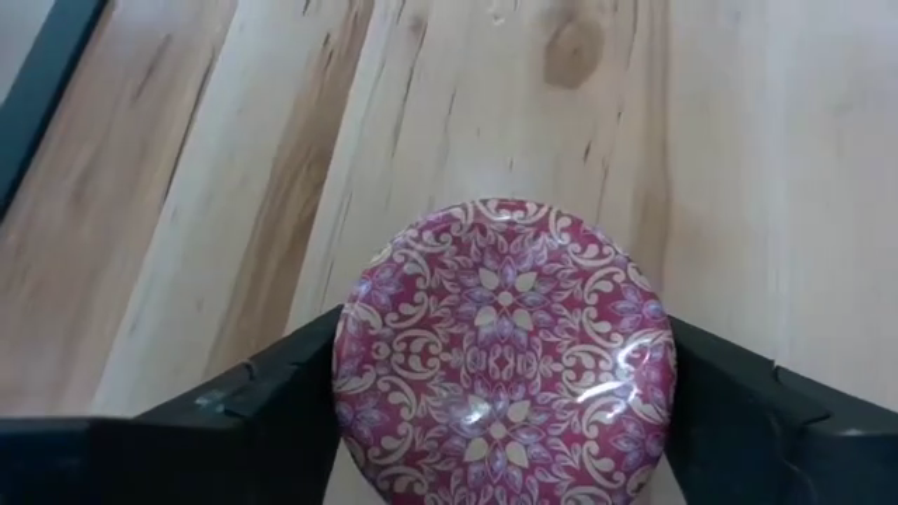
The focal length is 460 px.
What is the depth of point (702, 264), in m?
0.122
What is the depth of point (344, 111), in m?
0.134
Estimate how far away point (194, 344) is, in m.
0.118
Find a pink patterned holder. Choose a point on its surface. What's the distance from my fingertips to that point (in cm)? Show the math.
Where the fingertips would meet: pixel (494, 337), depth ≈ 11.0 cm
Pink patterned holder: pixel (507, 366), depth ≈ 8.0 cm
Forward = object depth - fingertip depth = 8.0 - 11.0 = -3.0 cm
Right of the fingertips ≈ 0.0 cm
Down from the fingertips ≈ 0.0 cm
Straight-line distance = √(forward² + right² + down²) = √((-3.0)² + 0.0² + 0.0²) = 3.0 cm
